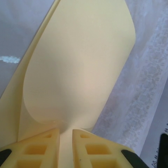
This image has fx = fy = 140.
How big is the gap between the gripper tips and the sheet seen at (77, 70)? Measure in millimetres. 45 millimeters
